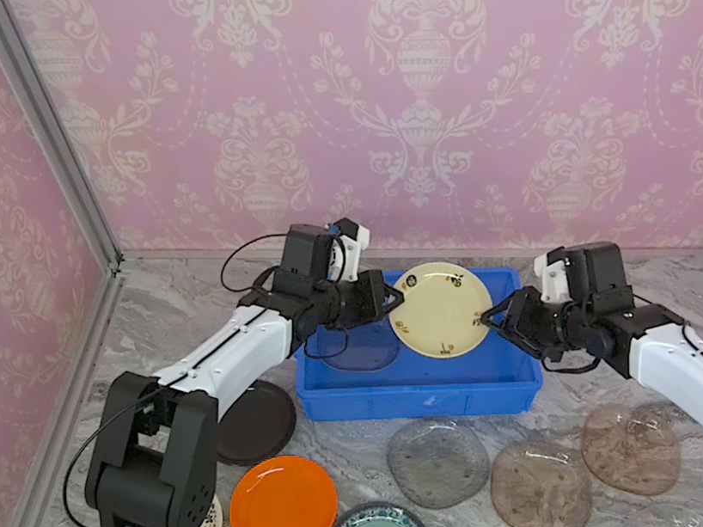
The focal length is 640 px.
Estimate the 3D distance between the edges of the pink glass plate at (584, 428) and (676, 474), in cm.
14.3
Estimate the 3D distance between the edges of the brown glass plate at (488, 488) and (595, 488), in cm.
15.4
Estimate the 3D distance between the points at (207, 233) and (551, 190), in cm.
65.5
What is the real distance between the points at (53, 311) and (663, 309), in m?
0.944
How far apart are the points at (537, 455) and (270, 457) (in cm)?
40.4
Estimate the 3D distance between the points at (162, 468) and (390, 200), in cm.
75.9
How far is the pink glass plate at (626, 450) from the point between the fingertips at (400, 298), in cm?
41.7
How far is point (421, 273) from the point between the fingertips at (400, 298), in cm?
4.9
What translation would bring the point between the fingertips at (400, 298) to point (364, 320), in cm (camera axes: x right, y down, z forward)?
-5.1, 3.1, -9.0
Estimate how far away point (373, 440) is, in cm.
98.9
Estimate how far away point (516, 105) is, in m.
1.021
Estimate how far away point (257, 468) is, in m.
0.940
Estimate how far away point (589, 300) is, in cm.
72.4
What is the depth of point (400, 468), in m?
0.951
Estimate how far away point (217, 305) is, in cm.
116.1
